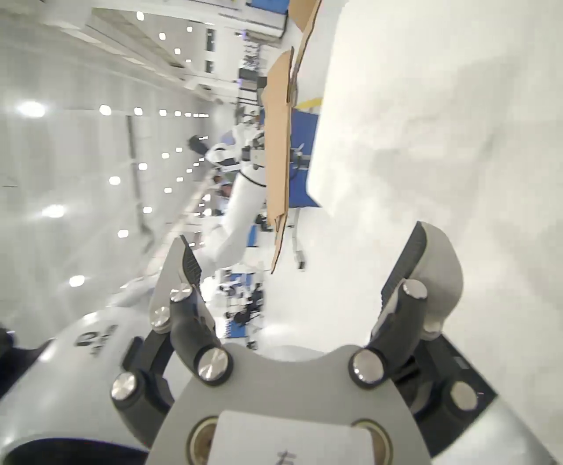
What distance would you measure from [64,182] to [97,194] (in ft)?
2.31

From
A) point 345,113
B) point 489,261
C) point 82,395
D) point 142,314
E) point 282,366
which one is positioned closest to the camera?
point 282,366

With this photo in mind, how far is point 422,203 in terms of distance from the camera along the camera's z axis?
307mm

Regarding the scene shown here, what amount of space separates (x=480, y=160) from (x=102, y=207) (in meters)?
5.56

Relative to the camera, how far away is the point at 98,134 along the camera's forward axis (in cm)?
395.6

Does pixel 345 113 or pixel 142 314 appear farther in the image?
pixel 345 113

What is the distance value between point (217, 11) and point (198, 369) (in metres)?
5.24

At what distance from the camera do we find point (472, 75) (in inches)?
9.50

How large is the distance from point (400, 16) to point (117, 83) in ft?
20.29

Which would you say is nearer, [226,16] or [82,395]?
[82,395]

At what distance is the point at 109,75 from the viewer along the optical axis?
4.11 m

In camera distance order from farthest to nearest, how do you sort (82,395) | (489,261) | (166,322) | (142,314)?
(142,314)
(82,395)
(489,261)
(166,322)

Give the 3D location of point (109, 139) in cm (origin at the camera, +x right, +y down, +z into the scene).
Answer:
(-368.6, -174.4, 424.3)

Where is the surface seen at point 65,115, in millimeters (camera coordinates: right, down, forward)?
(-3686, -1801, 3241)

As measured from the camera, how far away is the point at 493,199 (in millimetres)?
219

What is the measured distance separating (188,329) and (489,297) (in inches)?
11.63

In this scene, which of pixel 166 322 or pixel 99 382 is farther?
pixel 99 382

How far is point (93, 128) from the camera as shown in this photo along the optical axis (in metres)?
3.83

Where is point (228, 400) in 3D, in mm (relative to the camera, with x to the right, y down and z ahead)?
(-14, 45, 51)

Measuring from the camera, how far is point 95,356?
1.001ft

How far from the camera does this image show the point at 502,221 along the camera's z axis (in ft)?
0.69

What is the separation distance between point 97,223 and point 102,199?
490 millimetres

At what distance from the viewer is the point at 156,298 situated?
8.7cm
